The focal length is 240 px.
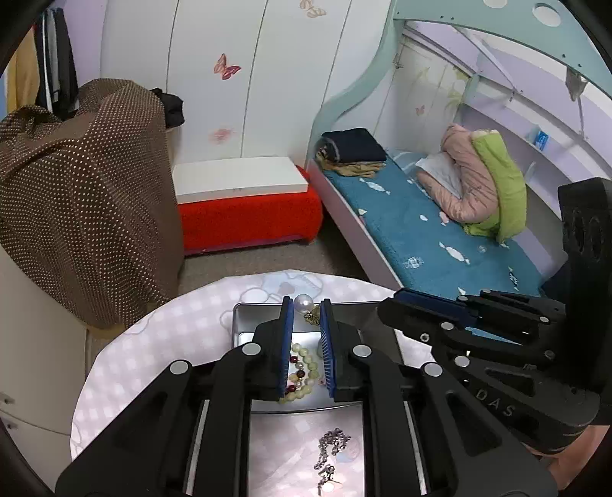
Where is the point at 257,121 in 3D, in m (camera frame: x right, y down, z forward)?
(-0.248, -0.628, 1.045)

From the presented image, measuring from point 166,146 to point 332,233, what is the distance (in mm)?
1053

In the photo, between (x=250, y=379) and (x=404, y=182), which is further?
(x=404, y=182)

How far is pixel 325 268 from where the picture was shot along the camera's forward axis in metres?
1.246

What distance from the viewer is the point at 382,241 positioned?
843 mm

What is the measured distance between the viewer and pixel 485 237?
104.8 centimetres

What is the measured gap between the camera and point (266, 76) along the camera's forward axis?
0.882 meters

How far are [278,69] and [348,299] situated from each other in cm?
108.7

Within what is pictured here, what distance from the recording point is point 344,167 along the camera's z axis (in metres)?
1.093

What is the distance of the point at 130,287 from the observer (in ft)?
1.528

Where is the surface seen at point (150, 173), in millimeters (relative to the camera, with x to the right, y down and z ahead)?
(-456, -212, 555)

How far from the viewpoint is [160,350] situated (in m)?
0.197

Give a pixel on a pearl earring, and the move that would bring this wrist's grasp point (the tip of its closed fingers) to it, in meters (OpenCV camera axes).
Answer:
(304, 303), offset (-0.001, -0.002, -0.001)

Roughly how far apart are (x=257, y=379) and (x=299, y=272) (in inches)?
9.57

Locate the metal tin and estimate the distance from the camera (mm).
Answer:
(244, 325), 211 mm

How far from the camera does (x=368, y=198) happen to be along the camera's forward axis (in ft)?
3.331

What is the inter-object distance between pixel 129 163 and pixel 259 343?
579mm

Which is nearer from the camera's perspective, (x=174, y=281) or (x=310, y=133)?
(x=174, y=281)
